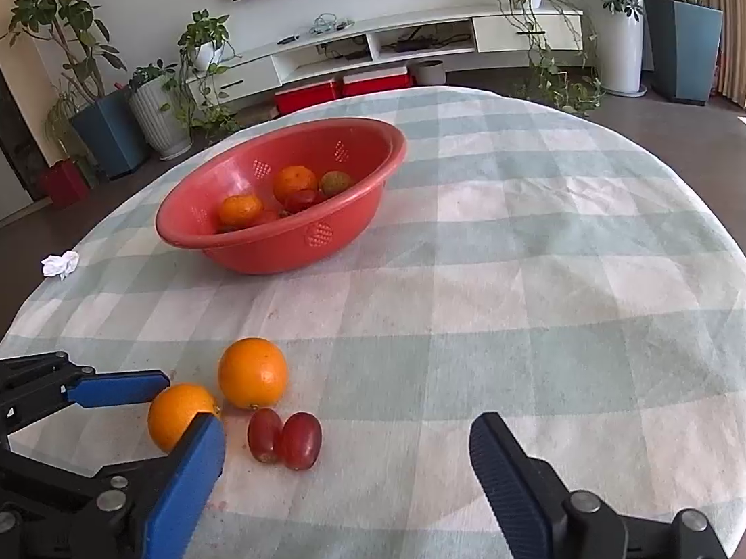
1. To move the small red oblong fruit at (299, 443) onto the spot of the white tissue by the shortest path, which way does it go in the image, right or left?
Left
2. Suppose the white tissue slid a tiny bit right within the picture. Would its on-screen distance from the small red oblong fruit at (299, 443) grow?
No
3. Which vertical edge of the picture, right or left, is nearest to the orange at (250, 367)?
Left
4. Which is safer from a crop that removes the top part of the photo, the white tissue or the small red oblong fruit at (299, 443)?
The small red oblong fruit
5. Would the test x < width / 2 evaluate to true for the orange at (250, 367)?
Yes
